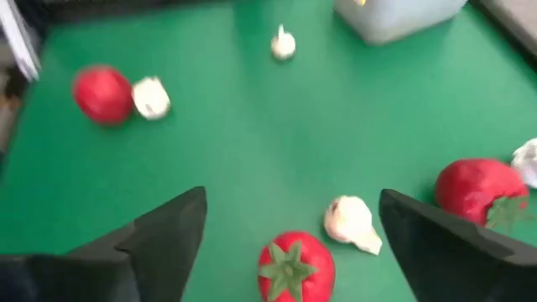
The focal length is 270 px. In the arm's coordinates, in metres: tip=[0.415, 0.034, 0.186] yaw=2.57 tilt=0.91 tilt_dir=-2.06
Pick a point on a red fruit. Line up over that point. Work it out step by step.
Red fruit: at (297, 269)
Where the gripper would land: (299, 257)
Error right in the image ≈ -0.002 m
Error up in the image ≈ -0.010 m
Image right, in the arm's axes = (cos(yaw), sin(yaw)) = (cos(2.57), sin(2.57)) = (-0.841, 0.541)
Image up, in the arm's axes = (-sin(yaw), cos(yaw)) = (-0.541, -0.841)
Move = error right × image right + error up × image up = -0.002 × (-0.841, 0.541) + (-0.010) × (-0.541, -0.841) = (0.007, 0.007) m
New position = tip + move = (0.415, 0.034) + (0.007, 0.007) = (0.422, 0.041) m
Distance to move = √(0.007² + 0.007²) = 0.010 m
Lined up before the move (within 0.02 m)? 0.010 < 0.02, so yes
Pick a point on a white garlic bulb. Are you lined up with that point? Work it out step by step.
White garlic bulb: at (282, 44)
Where the gripper would land: (299, 257)
Error right in the image ≈ -0.009 m
Error up in the image ≈ 0.297 m
Image right, in the arm's axes = (cos(yaw), sin(yaw)) = (cos(2.57), sin(2.57)) = (-0.841, 0.541)
Image up, in the arm's axes = (-sin(yaw), cos(yaw)) = (-0.541, -0.841)
Move = error right × image right + error up × image up = -0.009 × (-0.841, 0.541) + 0.297 × (-0.541, -0.841) = (-0.153, -0.255) m
New position = tip + move = (0.415, 0.034) + (-0.153, -0.255) = (0.262, -0.221) m
Distance to move = √((-0.153)² + (-0.255)²) = 0.297 m
Lined up (within 0.02 m)? 0.297 ≥ 0.02, so no
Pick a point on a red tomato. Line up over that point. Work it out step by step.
Red tomato: at (480, 184)
Where the gripper would land: (299, 257)
Error right in the image ≈ 0.160 m
Error up in the image ≈ 0.059 m
Image right, in the arm's axes = (cos(yaw), sin(yaw)) = (cos(2.57), sin(2.57)) = (-0.841, 0.541)
Image up, in the arm's axes = (-sin(yaw), cos(yaw)) = (-0.541, -0.841)
Move = error right × image right + error up × image up = 0.160 × (-0.841, 0.541) + 0.059 × (-0.541, -0.841) = (-0.166, 0.037) m
New position = tip + move = (0.415, 0.034) + (-0.166, 0.037) = (0.249, 0.071) m
Distance to move = √((-0.166)² + 0.037²) = 0.170 m
Lined up before the move (within 0.02 m)? 0.170 ≥ 0.02, so no
